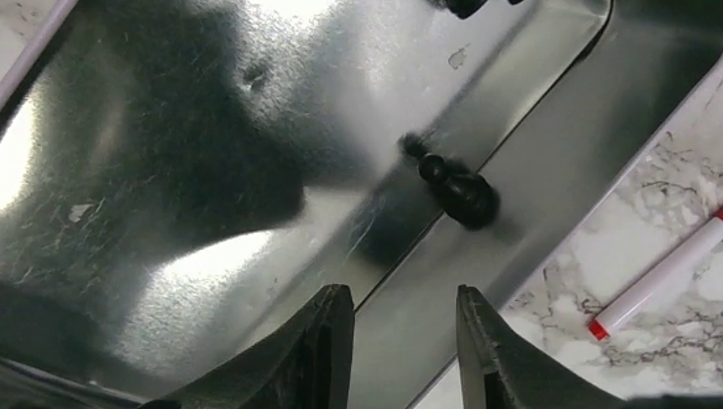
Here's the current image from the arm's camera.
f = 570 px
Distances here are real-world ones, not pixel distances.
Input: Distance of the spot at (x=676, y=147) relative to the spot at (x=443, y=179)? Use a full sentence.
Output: A straight line from the spot at (x=443, y=179) to the spot at (x=676, y=147) would be 10.1 centimeters long.
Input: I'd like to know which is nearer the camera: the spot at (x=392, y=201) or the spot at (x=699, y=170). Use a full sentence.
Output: The spot at (x=392, y=201) and the spot at (x=699, y=170) differ in depth, and the closer of them is the spot at (x=392, y=201).
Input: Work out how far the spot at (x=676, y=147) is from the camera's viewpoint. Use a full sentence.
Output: In camera coordinates, the spot at (x=676, y=147) has a depth of 20.4 centimeters.
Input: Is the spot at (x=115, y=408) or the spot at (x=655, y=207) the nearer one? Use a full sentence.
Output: Comparing the spot at (x=115, y=408) with the spot at (x=655, y=207), the nearer to the camera is the spot at (x=115, y=408).
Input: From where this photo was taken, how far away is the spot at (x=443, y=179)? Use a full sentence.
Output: The depth at the spot at (x=443, y=179) is 16.9 centimeters.
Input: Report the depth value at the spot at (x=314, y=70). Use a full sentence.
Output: In camera coordinates, the spot at (x=314, y=70) has a depth of 15.3 centimeters.
